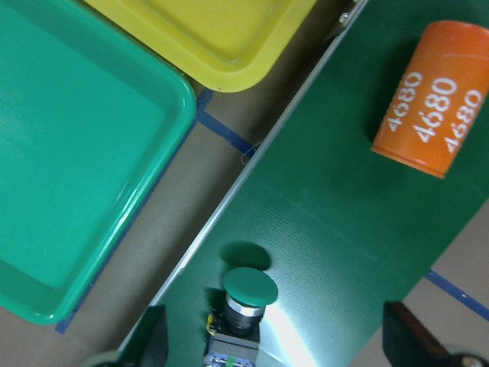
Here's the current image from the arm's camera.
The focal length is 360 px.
Q1. If this photo were flipped horizontally, left to right, would the orange plastic cylinder at [438, 99] be on the right or left side of the green button at [247, 284]?
A1. left

Q2. If the left and right halves of the photo were swapped, would the orange plastic cylinder at [438, 99] end up in the left half?
A2. yes

Q3. After a quarter turn clockwise of the image, which of the orange plastic cylinder at [438, 99] or the green button at [247, 284] lies closer to the right edge?
A3. the orange plastic cylinder

